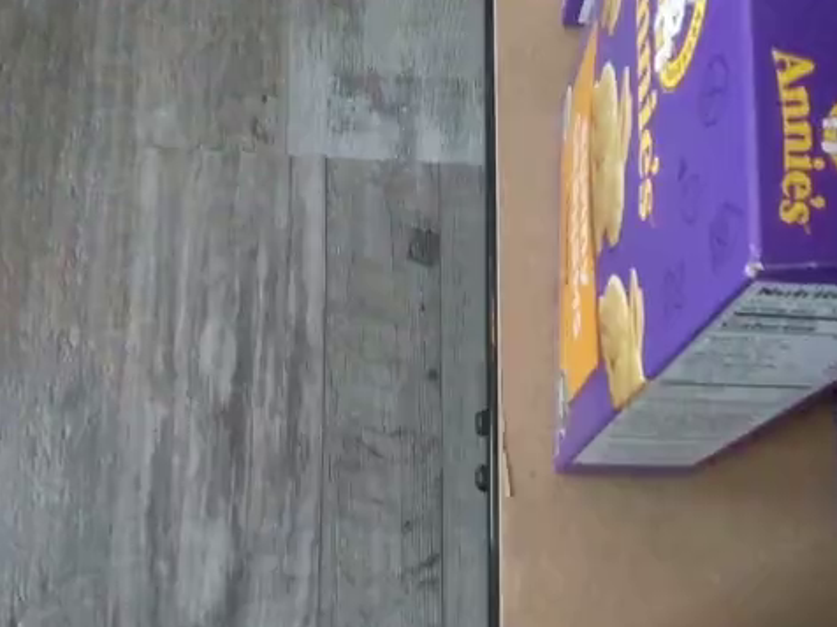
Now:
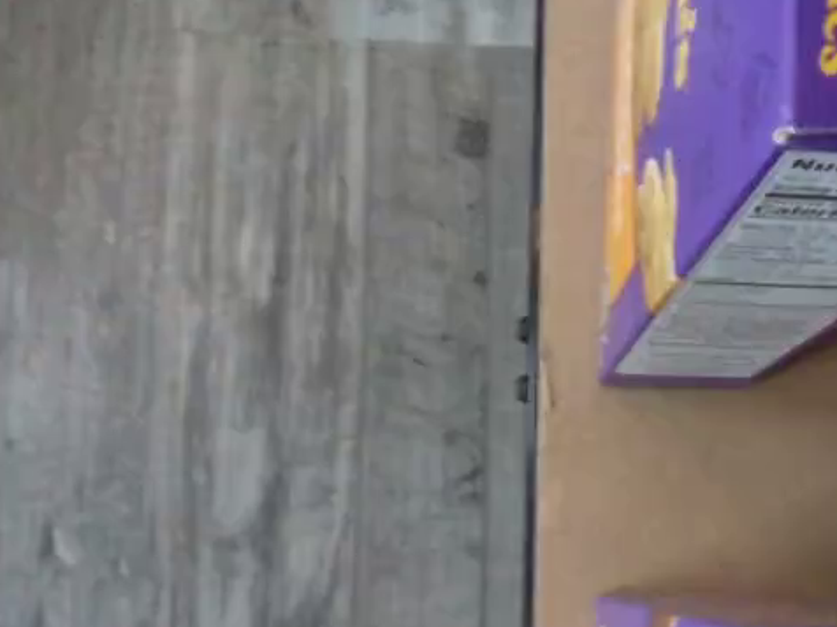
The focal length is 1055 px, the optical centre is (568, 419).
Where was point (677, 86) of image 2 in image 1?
[642, 217]
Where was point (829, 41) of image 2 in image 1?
[786, 196]
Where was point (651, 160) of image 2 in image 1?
[614, 277]
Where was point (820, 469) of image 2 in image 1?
[758, 546]
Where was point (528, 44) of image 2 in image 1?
[475, 164]
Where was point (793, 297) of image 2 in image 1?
[744, 394]
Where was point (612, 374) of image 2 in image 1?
[571, 463]
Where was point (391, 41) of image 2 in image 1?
[345, 157]
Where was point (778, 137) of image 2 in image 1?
[748, 271]
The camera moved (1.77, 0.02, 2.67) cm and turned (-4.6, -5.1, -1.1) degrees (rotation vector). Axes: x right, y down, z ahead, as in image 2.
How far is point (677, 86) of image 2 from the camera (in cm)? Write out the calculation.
Same point in image 1: (642, 217)
Lens distortion: small
Without the rotation = (642, 217) rotated by (4.6, 5.1, 1.1) degrees = (744, 127)
Parallax in x = 744 − 677 = 67 px
Pixels from centre = 744 − 568 = 176 px
Depth = (focal length × move right − pixels from centre × move ahead) / parallax = (1055 × 1.77 − 176 × 2.67) / 67 = (1867.35 − 469.92) / 67 = 1397.43 / 67 = 20.9 cm
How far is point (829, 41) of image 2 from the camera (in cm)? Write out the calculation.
Same point in image 1: (786, 196)
Lens distortion: small
Without the rotation = (786, 196) rotated by (4.6, 5.1, 1.1) degrees = (897, 105)
Parallax in x = 897 − 829 = 68 px
Pixels from centre = 897 − 568 = 329 px
Depth = (focal length × move right − pixels from centre × move ahead) / parallax = (1055 × 1.77 − 329 × 2.67) / 68 = (1867.35 − 878.43) / 68 = 988.92 / 68 = 14.5 cm
